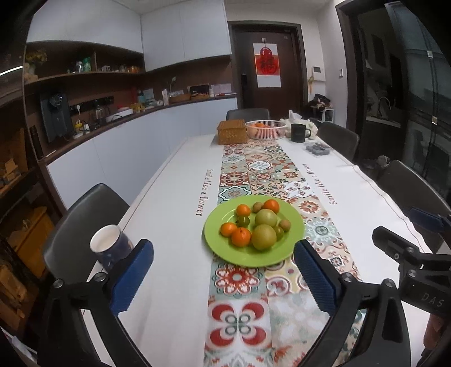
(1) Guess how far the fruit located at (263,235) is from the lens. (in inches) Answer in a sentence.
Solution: The depth of the fruit located at (263,235) is 11.9 inches.
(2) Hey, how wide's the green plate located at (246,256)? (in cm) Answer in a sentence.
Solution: The width of the green plate located at (246,256) is 21.4 centimetres.
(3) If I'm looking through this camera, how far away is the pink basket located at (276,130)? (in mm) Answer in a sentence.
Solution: The estimated depth of the pink basket located at (276,130) from the camera is 889 millimetres.
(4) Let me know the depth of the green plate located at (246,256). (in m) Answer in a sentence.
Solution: The camera sees the green plate located at (246,256) at a depth of 0.305 metres.
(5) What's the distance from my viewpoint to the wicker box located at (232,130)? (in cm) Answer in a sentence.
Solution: The distance between the lens and the wicker box located at (232,130) is 88.0 centimetres.
